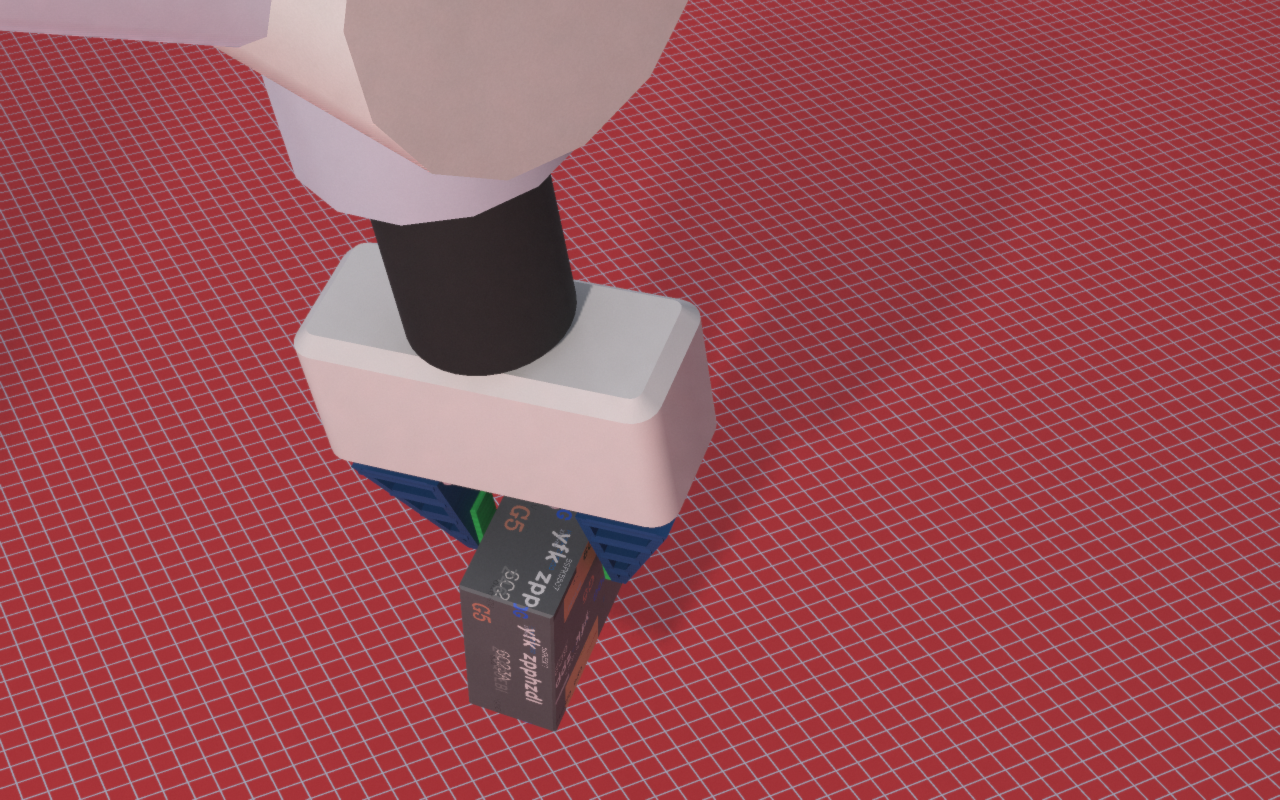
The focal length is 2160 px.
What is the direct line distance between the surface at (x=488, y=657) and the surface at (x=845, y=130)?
approx. 21.6 in
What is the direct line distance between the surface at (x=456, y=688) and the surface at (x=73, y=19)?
approx. 16.3 in
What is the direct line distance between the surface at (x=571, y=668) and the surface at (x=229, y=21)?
approx. 11.4 in
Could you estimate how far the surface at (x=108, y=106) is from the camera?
approx. 45.6 in
